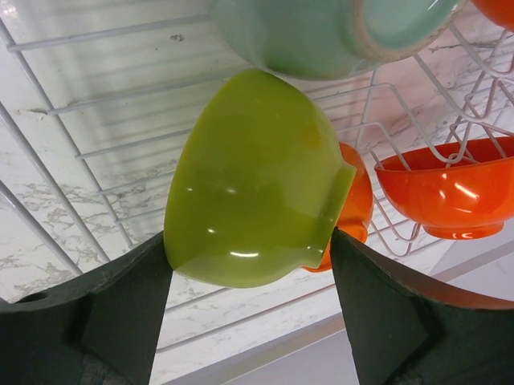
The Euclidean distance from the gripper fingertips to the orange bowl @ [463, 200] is 14.3 cm.
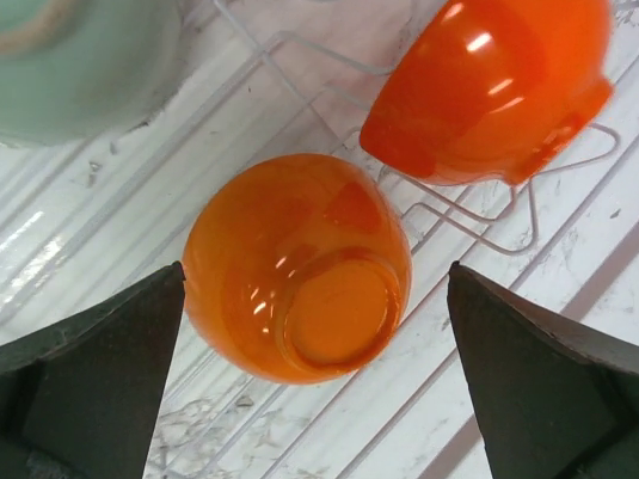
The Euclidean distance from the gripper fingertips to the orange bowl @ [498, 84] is 8.7 cm.
